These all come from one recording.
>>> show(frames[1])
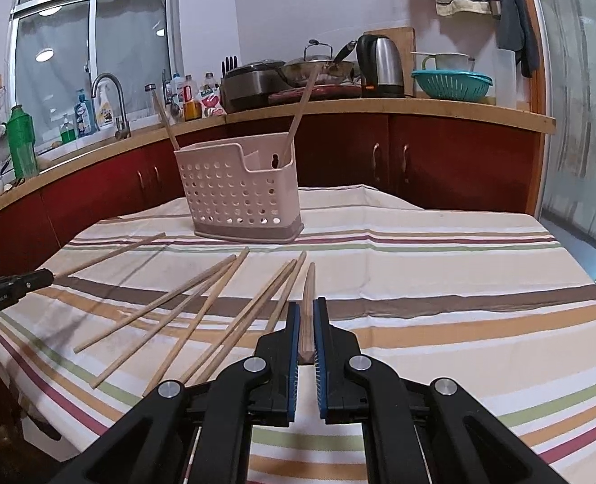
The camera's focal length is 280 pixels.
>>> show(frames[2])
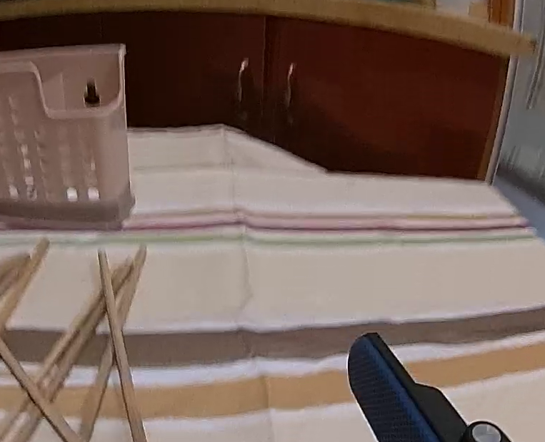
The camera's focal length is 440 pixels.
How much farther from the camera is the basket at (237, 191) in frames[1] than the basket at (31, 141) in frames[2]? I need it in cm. 6.4 centimetres
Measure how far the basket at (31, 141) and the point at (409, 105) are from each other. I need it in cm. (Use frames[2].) roughly 53.8 centimetres
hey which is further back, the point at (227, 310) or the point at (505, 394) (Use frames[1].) the point at (227, 310)
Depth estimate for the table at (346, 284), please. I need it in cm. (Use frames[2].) roughly 32.6 centimetres
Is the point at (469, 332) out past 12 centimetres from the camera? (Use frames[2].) yes
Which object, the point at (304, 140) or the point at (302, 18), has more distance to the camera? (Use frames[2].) the point at (304, 140)
